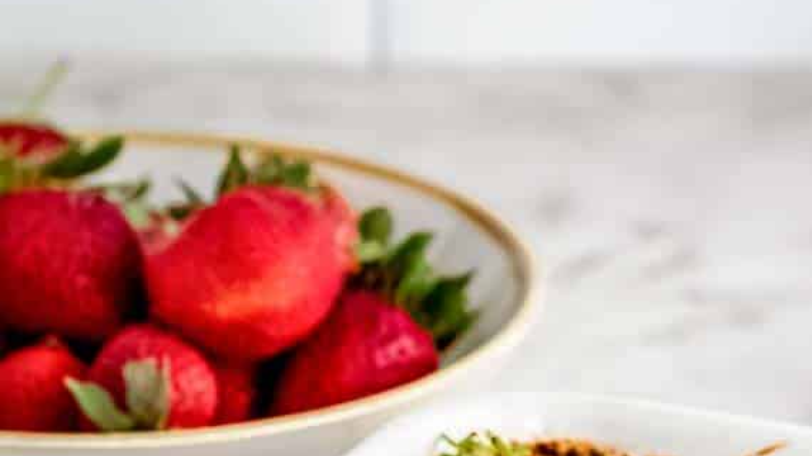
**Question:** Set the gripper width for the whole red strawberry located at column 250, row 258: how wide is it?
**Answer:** Approximately 3.9 centimetres

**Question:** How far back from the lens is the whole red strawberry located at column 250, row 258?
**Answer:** Approximately 100.8 centimetres

